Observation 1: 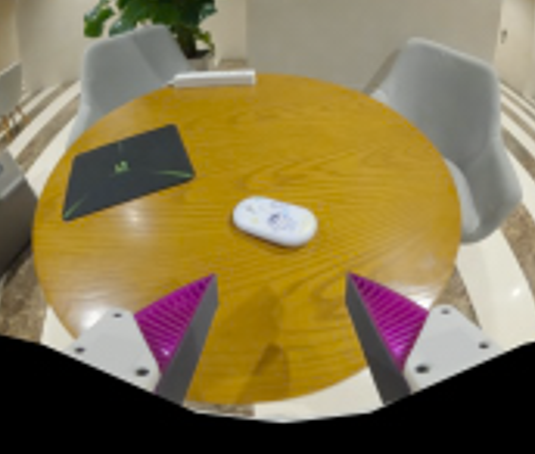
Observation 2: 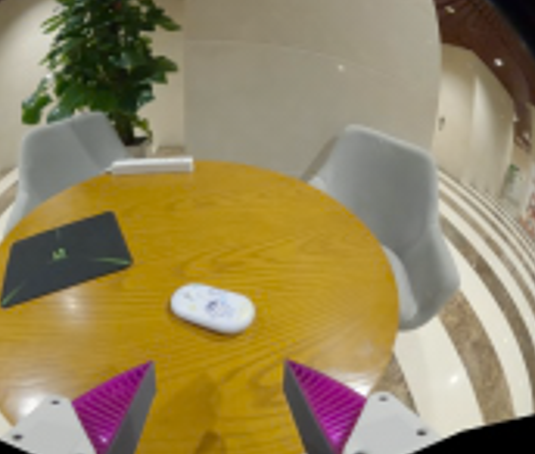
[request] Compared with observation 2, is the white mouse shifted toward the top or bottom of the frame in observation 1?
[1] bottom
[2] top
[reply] [2]
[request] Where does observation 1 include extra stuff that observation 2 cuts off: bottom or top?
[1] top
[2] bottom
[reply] [2]
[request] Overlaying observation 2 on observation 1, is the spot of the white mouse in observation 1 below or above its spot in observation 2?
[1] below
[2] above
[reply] [2]
